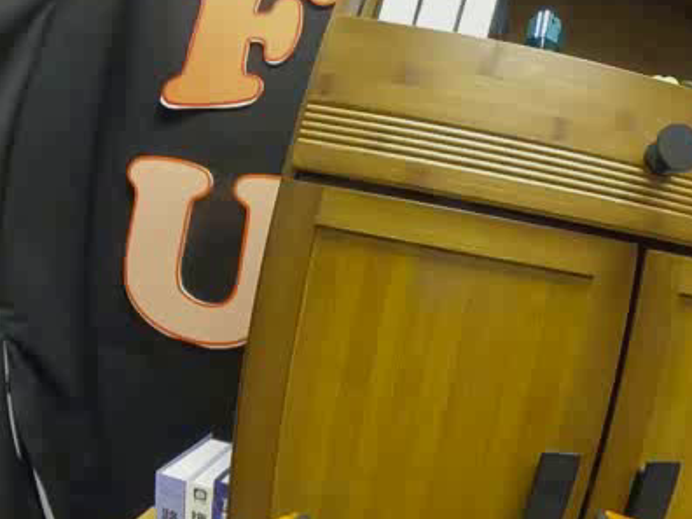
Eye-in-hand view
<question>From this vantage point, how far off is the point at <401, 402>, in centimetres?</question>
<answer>About 40.3 cm.</answer>
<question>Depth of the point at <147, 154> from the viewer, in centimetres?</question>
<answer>About 88.5 cm.</answer>
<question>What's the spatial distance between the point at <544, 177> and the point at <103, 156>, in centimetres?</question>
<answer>About 77.8 cm.</answer>
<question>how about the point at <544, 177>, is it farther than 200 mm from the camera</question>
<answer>Yep.</answer>
